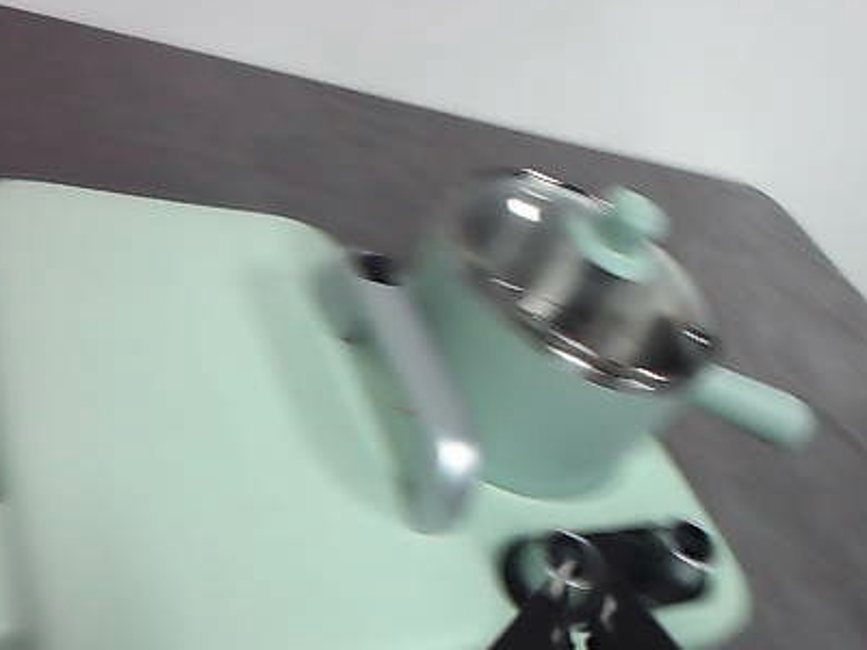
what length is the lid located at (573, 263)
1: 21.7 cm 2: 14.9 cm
2
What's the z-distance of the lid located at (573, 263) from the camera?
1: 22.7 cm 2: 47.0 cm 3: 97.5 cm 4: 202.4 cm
2
